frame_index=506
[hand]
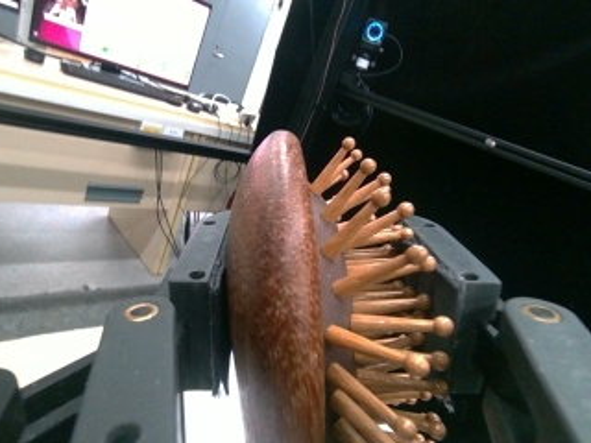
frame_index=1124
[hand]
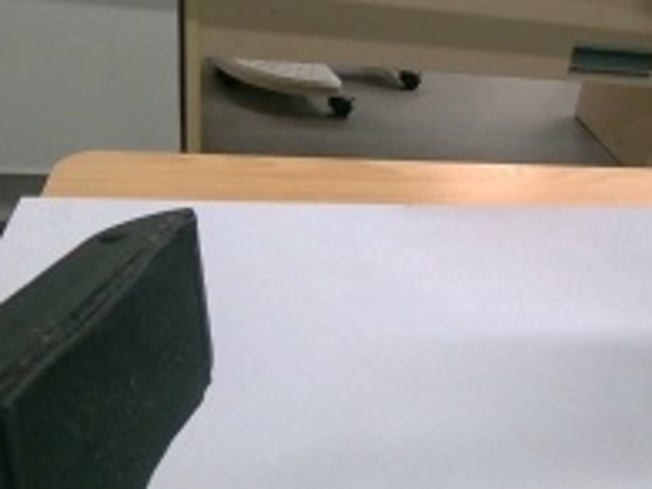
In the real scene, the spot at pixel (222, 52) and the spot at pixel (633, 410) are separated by 50 inches, point to point.
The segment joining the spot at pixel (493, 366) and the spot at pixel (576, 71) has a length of 54 inches.
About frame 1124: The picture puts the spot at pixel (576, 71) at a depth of 60 inches.
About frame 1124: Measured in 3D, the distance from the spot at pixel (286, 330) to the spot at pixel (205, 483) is 3 inches.
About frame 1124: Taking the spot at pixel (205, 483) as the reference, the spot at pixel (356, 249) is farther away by 5 inches.
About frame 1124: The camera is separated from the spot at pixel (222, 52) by 57 inches.
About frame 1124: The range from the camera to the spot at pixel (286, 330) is 13 inches.
